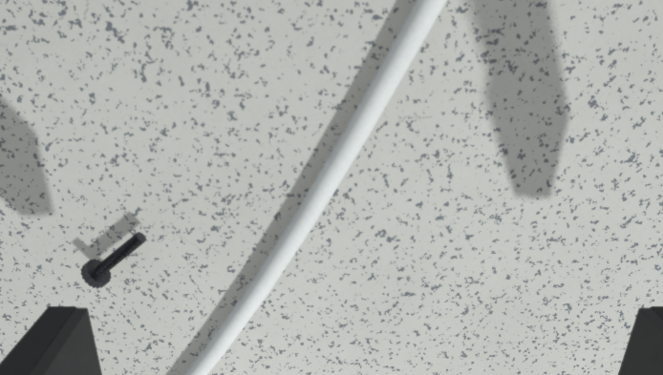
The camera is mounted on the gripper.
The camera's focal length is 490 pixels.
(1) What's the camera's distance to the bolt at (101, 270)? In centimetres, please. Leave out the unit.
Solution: 11.6
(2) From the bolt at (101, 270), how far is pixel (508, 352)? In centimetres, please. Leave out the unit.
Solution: 11.2
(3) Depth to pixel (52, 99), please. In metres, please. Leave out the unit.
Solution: 0.102
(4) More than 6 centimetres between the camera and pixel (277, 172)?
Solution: yes
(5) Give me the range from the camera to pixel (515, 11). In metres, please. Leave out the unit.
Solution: 0.102
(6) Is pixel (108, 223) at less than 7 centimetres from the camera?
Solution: no
